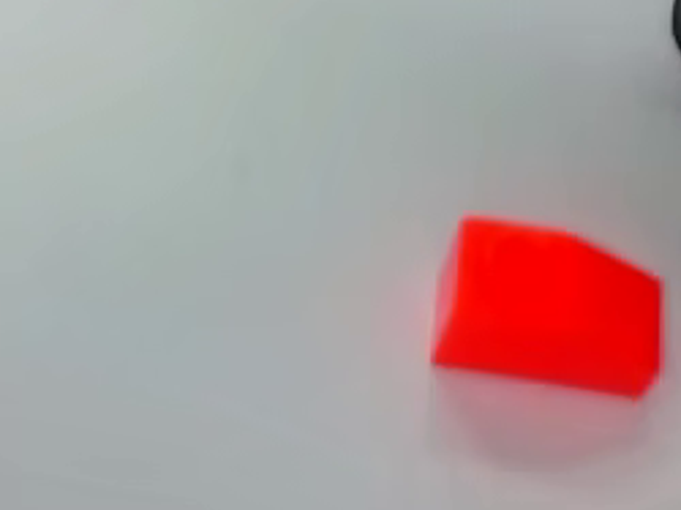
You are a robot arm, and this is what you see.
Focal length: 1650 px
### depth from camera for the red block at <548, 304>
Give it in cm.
Somewhere near 23.1 cm.

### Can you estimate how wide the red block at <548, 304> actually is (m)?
Looks like 0.032 m.

